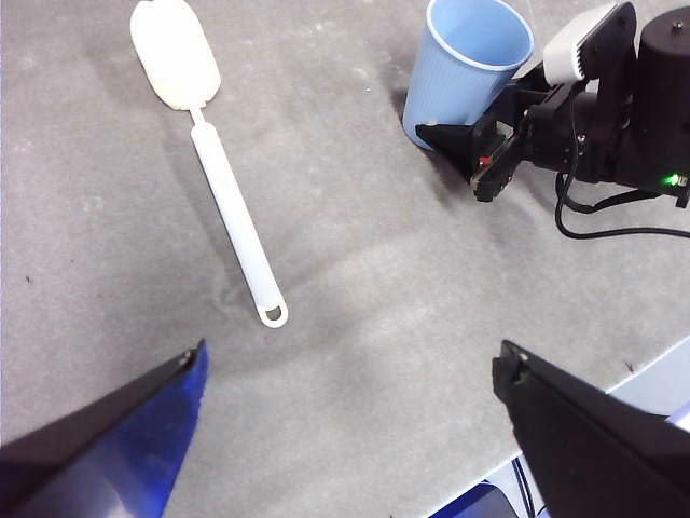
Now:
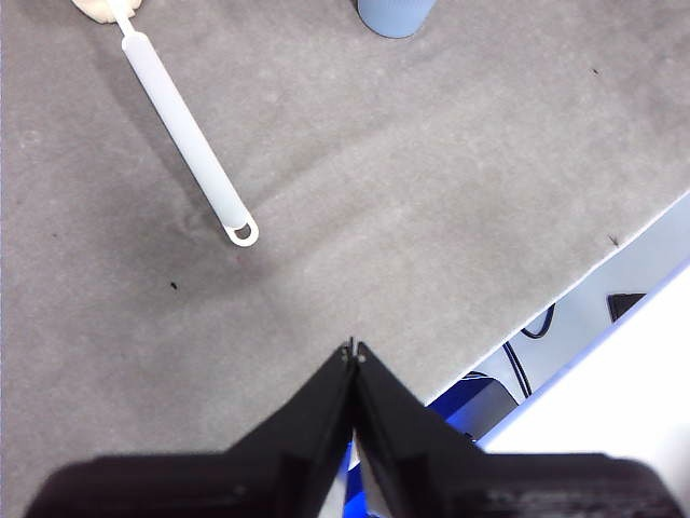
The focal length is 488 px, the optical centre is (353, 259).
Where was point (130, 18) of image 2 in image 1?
[202, 109]
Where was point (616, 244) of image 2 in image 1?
[631, 370]
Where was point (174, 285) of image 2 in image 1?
hidden
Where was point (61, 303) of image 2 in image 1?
[94, 362]
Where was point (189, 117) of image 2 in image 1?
[240, 202]
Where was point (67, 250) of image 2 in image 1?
[108, 311]
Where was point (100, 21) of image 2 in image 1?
[175, 107]
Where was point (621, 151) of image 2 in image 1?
[640, 279]
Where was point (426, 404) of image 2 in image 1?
[431, 512]
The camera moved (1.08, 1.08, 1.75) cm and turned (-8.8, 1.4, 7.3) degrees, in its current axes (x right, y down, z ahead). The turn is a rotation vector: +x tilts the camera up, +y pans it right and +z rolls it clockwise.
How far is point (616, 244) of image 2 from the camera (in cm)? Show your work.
Same point in image 1: (631, 370)
Lens distortion: small
Without the rotation = (631, 370) rotated by (8.8, -1.4, -7.3) degrees = (618, 258)
Shift in y = 258 - 244 = 14 px
Pixels from centre = 258 - 259 = -1 px
Depth = (focal length · move down - pixels from centre · move ahead) / shift = (488 · 1.08 - (-1) · 1.75) / 14 = (527.04 - (-1.75)) / 14 = 528.79 / 14 = 37.8 cm
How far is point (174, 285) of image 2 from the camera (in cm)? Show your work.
Same point in image 1: hidden, so can't triangulate
Depth ≈ 30.6 cm
